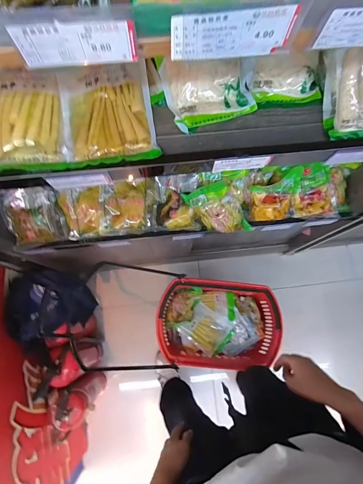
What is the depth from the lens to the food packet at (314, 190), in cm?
89.5
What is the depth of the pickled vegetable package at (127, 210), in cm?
91.8
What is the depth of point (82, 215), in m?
0.879
